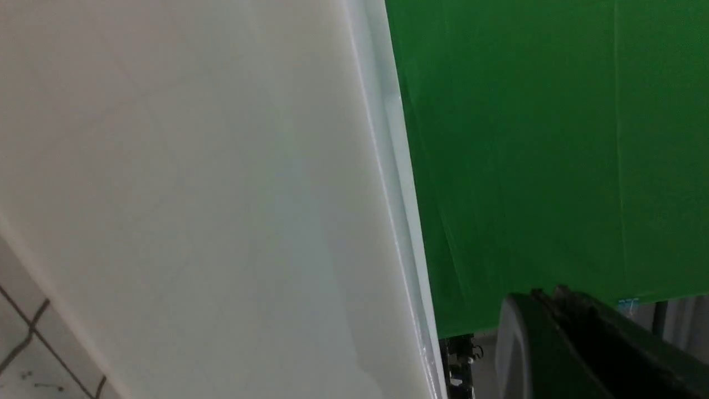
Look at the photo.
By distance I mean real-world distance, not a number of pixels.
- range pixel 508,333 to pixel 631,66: 474 millimetres
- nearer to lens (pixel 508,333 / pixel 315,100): pixel 508,333
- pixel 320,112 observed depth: 336 millimetres
